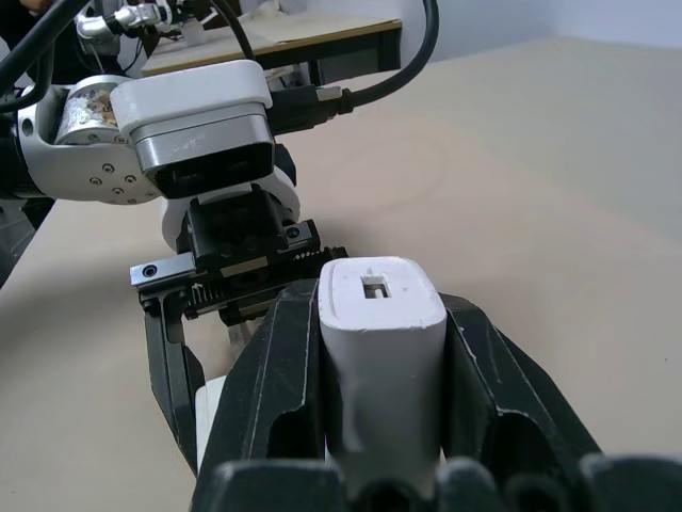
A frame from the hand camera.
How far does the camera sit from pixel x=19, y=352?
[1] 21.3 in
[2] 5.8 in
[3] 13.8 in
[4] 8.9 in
4
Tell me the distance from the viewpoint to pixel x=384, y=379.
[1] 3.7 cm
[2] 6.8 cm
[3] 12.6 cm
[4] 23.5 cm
2
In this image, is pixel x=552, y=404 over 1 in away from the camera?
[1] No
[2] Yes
2
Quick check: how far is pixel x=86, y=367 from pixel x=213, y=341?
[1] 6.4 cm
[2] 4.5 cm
1
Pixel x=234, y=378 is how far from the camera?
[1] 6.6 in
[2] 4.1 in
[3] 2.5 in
3
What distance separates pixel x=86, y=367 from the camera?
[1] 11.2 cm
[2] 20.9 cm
2
